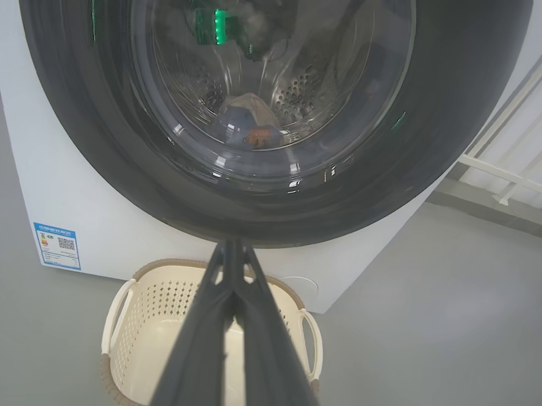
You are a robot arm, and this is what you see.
The range from the camera to the point at (x=471, y=236) is 131.4 centimetres.
Along the camera's viewing axis, the point at (x=61, y=376) is 36.3 centimetres out.
The point at (x=77, y=15) lies at roughly 24.9 centimetres from the camera.
The camera's distance to the point at (x=411, y=97) comes out to 32.0 centimetres.
